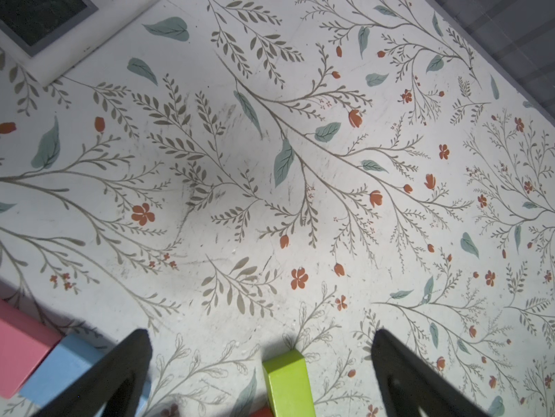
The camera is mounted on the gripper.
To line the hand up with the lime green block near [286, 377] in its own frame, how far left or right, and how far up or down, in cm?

right: 1.9 and down: 8.9

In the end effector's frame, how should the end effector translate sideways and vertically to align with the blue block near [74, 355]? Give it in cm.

left: 10.6 and down: 4.1

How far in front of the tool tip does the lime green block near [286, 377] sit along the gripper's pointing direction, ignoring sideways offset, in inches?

1.4

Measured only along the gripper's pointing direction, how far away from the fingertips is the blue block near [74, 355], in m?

0.021

